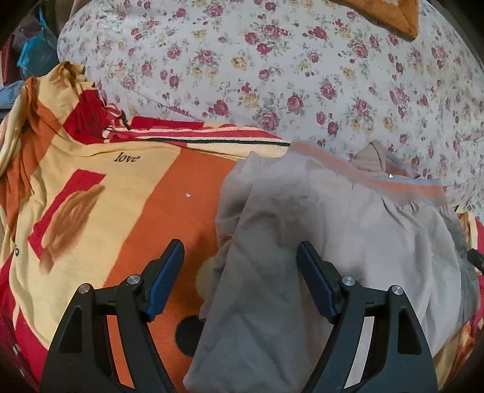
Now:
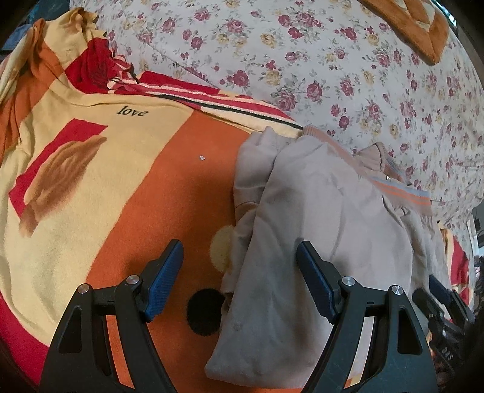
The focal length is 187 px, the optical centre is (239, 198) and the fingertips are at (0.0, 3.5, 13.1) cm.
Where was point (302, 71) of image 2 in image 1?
[279, 86]
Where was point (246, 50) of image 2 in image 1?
[220, 79]
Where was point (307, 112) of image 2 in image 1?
[292, 126]
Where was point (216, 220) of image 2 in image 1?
[201, 253]
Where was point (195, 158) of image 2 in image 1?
[182, 196]
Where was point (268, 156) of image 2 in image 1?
[247, 183]
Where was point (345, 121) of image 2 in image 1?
[334, 127]
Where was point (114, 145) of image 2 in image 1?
[112, 192]
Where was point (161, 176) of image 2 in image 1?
[152, 217]
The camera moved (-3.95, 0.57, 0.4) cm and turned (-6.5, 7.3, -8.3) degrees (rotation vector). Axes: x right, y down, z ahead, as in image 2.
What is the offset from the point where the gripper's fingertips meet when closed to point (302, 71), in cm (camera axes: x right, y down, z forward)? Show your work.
Same point in image 1: (279, 86)
Lens distortion: too large to triangulate
Depth by eye: about 21.7 cm
Right of the camera: about 9.3 cm
Down from the camera: about -18.6 cm
From the fingertips = (right, down, depth) - fingertips = (9.3, -18.6, 21.7) - (0.0, 3.5, 13.1) = (9.3, -22.1, 8.6) cm
Between the fingers? no
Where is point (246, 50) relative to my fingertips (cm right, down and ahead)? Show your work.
Same point in image 1: (220, 79)
Lens distortion: too large to triangulate
Depth by eye: about 21.0 cm
Right of the camera: about 1.0 cm
Down from the camera: about -21.6 cm
From the fingertips = (right, down, depth) - fingertips = (1.0, -21.6, 21.0) - (0.0, 3.5, 13.1) = (1.0, -25.1, 7.9) cm
Between the fingers? no
